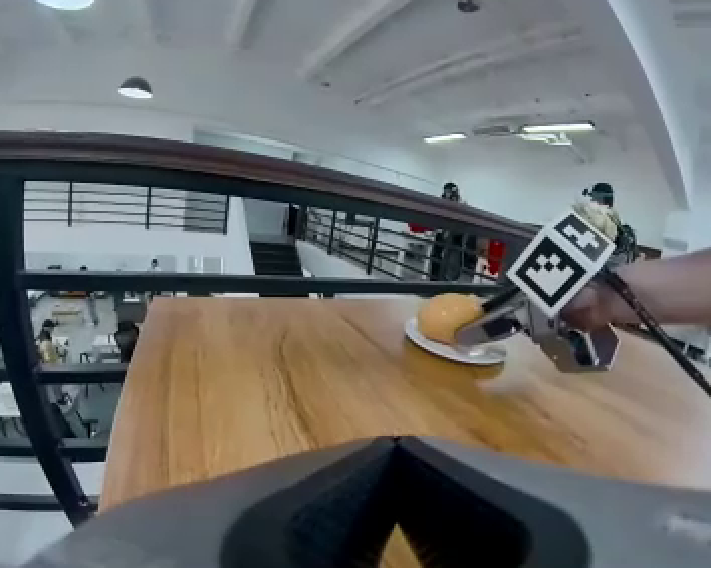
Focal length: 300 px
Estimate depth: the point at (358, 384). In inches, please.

Looking through the camera, the point at (358, 384) is about 11.6 inches away.

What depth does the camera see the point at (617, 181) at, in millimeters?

Along the camera's viewing axis, the point at (617, 181) is 3733 millimeters out.

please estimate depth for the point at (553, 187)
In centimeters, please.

The range from the camera to the point at (553, 187) is 446.0 centimeters.

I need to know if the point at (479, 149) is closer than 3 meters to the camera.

no

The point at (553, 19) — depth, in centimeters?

Seen from the camera, the point at (553, 19) lies at a depth of 221.0 centimeters.

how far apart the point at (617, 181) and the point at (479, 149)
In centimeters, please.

In the real scene, the point at (617, 181) and the point at (479, 149) are separated by 263.7 centimeters, point to point.

